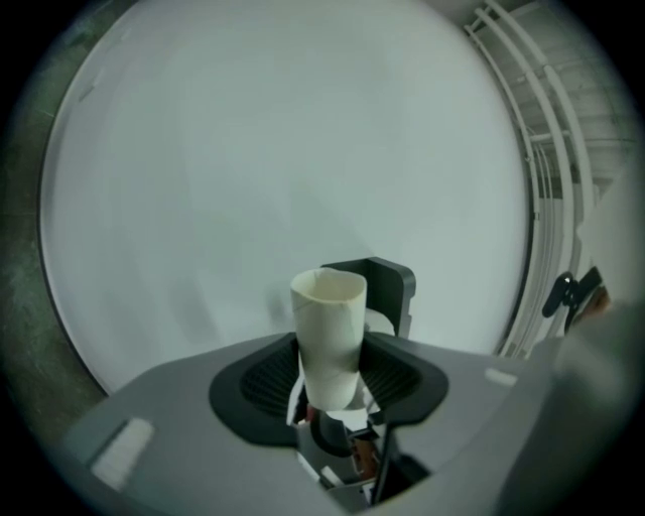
Which of these two is further from the camera: the tube @ column 330, row 337, the holder @ column 390, row 290?
1: the tube
2: the holder
2
Judging by depth only, is the surface at column 457, row 187 nearer to the viewer than the surface at column 315, row 241?
1: Yes
2: No
2
How much distance lies between the surface at column 383, row 230 and the surface at column 375, row 356, point to point?
1: 32 cm
2: 48 cm
3: 21 cm
4: 14 cm
3
